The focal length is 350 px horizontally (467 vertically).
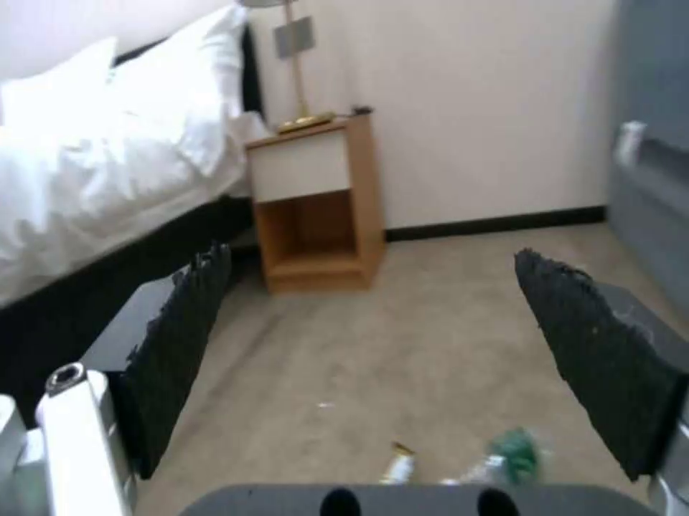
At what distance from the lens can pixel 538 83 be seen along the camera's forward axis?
125.0 cm

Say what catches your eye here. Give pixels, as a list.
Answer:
- small clear bottle [503,459]

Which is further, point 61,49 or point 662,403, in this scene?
point 61,49

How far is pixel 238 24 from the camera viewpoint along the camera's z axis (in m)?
1.477

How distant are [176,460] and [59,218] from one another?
444mm

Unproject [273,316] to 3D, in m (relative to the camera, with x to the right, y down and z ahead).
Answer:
(-0.246, 0.152, 1.214)

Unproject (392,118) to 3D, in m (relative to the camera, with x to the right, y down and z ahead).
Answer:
(0.201, -0.436, 1.447)

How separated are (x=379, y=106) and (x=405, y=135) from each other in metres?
0.145

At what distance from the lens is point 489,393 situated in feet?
2.417

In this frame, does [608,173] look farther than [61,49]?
No

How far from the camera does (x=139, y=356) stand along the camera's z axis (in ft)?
0.254

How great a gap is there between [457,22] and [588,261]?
0.780 meters

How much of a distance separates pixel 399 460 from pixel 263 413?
36.5 centimetres

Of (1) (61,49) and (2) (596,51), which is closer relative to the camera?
(2) (596,51)

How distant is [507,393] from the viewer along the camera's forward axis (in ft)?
2.372

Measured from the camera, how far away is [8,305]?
0.645 m

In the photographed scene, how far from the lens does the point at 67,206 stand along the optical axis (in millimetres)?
710

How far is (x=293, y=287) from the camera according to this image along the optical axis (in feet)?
4.399
